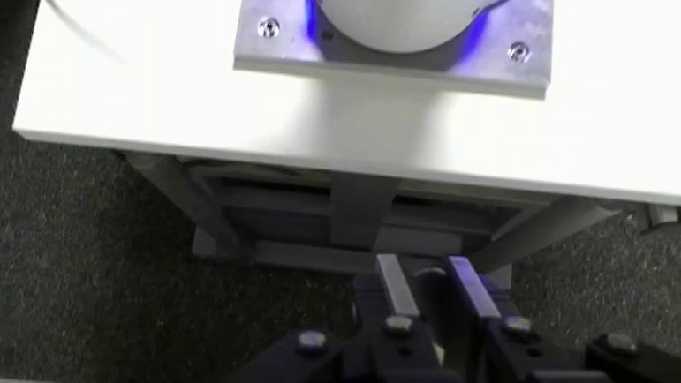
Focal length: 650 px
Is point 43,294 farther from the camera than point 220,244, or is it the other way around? point 43,294
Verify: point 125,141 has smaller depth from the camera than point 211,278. yes
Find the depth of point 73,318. 45.7 inches
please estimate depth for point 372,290 6.2 inches
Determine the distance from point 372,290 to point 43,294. 46.2 inches
